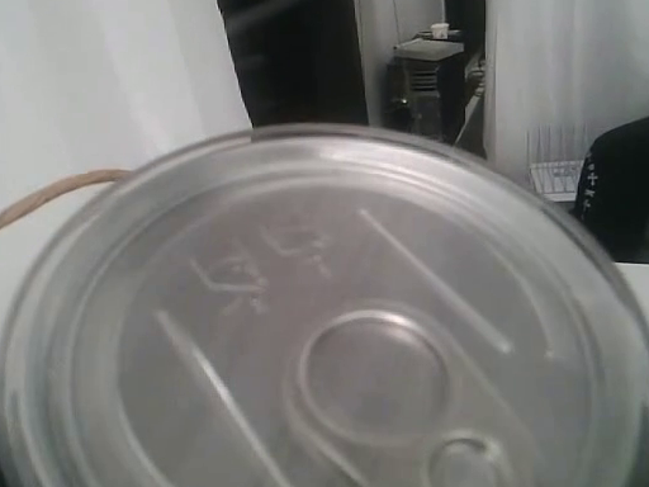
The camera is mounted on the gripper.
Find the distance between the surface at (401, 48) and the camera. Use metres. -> 2.47 m
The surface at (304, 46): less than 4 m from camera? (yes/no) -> yes
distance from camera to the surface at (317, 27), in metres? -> 2.25 m
